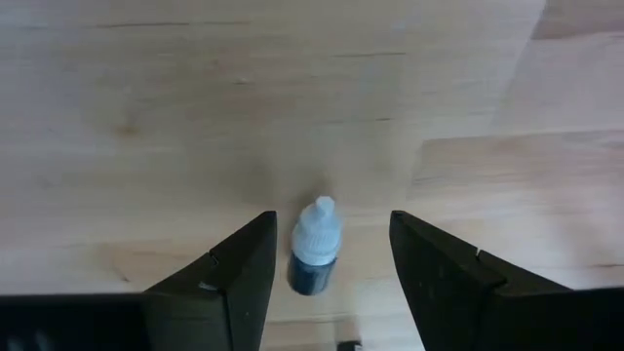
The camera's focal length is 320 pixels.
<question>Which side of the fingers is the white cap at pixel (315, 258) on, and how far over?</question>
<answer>Left 9 millimetres.</answer>
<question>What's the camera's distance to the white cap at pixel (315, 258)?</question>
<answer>113 millimetres.</answer>
